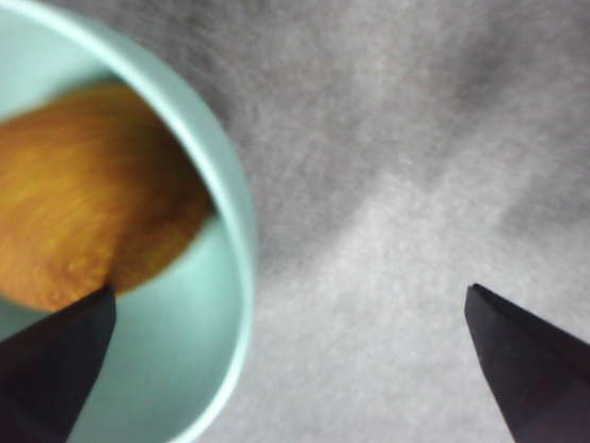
### How far above or below the gripper's pointing line does the bowl at pixel <16, 52> sit in the in-hand camera?
6.0 centimetres up.

### Report the horizontal and vertical correction that brings the gripper in line with the orange-brown speckled golden fruit at pixel <78, 196>.
I'd say 4.9 centimetres left and 3.0 centimetres up.

### How far to the side of the end effector does the bowl at pixel <16, 52> lie?
It comes to 6.7 centimetres left.

### Given the gripper's current pointing direction, how far ahead of the fingertips is the bowl at pixel <16, 52>?
1.8 centimetres in the pointing direction.

